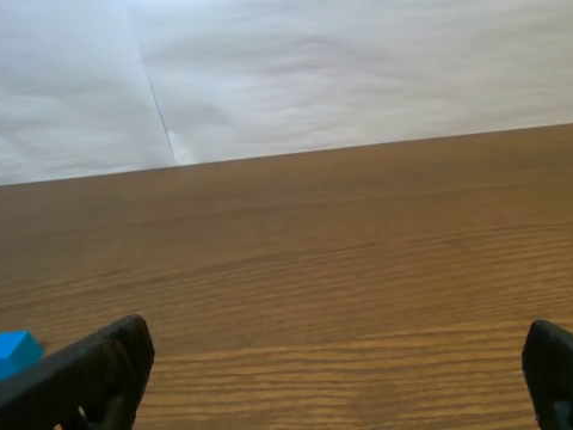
Work out how the tool tip must move in its own frame to touch the small blue cube located at <11, 351>. Roughly is fine. Use a full sentence. Answer: Relative to the jaws and in their own frame, the small blue cube located at <11, 351> is 25 centimeters to the left, 16 centimeters down and 14 centimeters forward.
